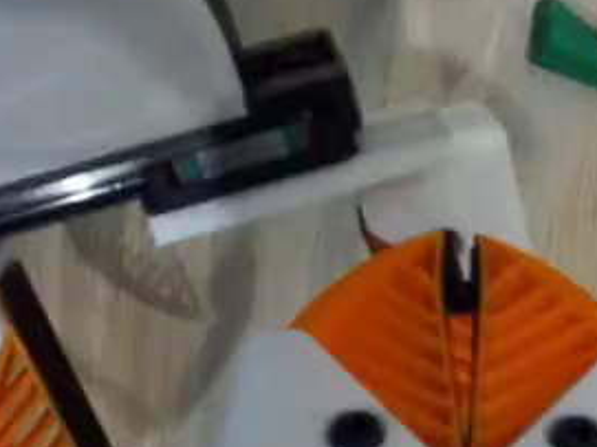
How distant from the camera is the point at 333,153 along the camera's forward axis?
0.183 metres

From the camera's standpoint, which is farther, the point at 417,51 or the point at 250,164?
the point at 417,51

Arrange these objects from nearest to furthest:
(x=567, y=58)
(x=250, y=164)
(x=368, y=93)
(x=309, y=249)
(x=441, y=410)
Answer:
(x=441, y=410) < (x=250, y=164) < (x=567, y=58) < (x=368, y=93) < (x=309, y=249)

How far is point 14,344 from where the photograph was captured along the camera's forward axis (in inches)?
8.73

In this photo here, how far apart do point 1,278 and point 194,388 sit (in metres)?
0.216

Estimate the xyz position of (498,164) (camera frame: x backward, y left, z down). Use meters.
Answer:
(-0.195, -0.050, -0.015)

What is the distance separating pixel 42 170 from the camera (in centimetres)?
18.0

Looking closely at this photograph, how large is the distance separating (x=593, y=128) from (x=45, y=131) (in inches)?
11.27

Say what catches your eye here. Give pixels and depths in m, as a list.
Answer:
- holder (426, 150): 0.188 m

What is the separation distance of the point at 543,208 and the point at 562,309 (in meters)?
0.232

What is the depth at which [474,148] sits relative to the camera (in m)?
0.193

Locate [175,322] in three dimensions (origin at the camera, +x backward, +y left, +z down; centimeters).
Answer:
(-41.4, 5.9, 4.9)

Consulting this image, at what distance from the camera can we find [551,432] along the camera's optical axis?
13.6 centimetres

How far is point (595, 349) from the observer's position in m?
0.157

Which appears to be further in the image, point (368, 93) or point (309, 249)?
point (309, 249)

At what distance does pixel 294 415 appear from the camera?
14.5cm

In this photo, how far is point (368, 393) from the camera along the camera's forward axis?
151 millimetres
